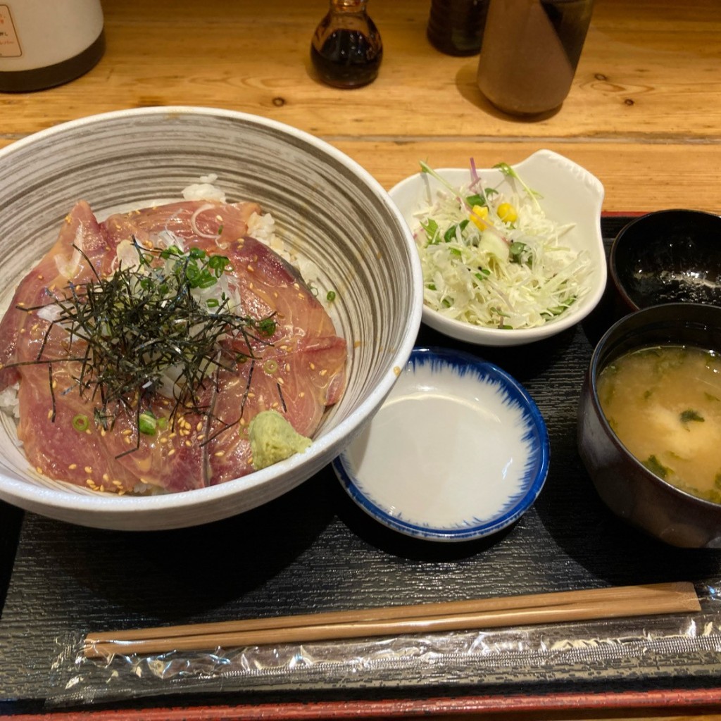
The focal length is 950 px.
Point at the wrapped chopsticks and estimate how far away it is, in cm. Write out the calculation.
Pixel: (403, 622)
Opposite edges: (83, 648), (697, 600)
Apparent span = √((697 − 83)² + (648 − 600)²) = 616 px
True span ≈ 19.7 cm
Depth = focal length × true span ÷ apparent span = 950 × 19.7 ÷ 616 = 30.4 cm
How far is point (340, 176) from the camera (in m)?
0.328
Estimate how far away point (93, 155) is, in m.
0.336
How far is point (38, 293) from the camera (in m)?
0.316
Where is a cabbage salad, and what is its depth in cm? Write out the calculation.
Pixel: (496, 253)
Opposite edges: (427, 206), (569, 305)
Apparent span = √((569 − 427)² + (305 − 206)²) = 173 px
True span ≈ 7.4 cm
Depth = focal length × true span ÷ apparent span = 950 × 7.4 ÷ 173 = 40.6 cm
